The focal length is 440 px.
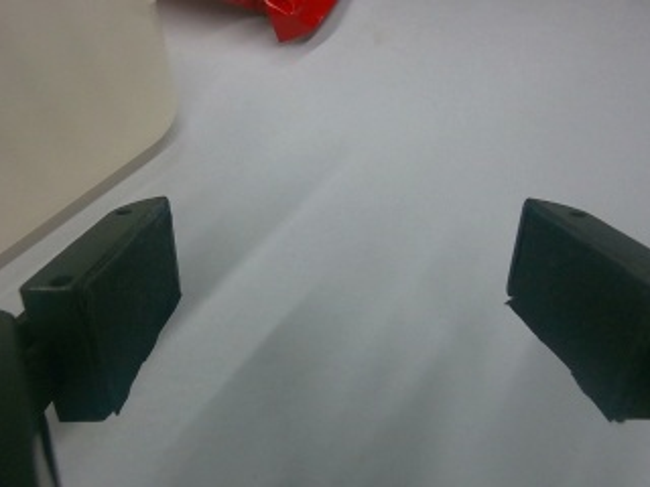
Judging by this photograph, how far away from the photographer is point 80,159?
13.2cm

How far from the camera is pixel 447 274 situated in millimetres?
138

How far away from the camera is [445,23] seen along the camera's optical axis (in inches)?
8.21

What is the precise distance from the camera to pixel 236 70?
19.0cm

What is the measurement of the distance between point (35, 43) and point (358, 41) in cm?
13.7

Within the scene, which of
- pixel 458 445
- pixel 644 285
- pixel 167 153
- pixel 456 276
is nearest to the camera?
pixel 644 285

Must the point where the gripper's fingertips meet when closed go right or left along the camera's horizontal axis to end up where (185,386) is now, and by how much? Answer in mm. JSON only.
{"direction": "left", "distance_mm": 40}

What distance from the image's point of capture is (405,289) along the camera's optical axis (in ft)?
0.442

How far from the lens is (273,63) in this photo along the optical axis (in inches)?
7.55

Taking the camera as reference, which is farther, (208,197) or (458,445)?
(208,197)

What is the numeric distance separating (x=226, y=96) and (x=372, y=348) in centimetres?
11.9

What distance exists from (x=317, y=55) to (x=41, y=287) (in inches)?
6.41

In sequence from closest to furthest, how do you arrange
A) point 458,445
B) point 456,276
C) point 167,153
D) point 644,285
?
point 644,285
point 458,445
point 456,276
point 167,153

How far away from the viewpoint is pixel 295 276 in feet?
0.447

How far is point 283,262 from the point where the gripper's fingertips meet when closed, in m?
0.037

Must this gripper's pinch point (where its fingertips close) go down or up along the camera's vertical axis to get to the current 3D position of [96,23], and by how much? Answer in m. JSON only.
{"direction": "up", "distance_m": 0.052}

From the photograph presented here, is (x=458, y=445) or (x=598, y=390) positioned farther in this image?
(x=458, y=445)

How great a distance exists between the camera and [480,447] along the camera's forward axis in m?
0.112

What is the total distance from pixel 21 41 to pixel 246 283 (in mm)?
83

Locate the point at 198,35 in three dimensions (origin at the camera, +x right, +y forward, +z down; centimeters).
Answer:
(-5.9, 20.2, -9.6)

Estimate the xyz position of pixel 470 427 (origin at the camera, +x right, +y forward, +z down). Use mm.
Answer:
(37, 114, 47)

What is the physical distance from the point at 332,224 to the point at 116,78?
0.257 ft

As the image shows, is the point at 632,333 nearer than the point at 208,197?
Yes

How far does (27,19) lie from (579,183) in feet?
0.565

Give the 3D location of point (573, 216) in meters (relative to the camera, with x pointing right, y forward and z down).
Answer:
(0.051, 0.091, -0.006)

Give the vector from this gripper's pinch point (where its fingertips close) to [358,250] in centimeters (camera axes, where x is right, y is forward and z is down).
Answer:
(0.8, 3.4, 0.7)

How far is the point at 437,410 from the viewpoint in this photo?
0.381 feet
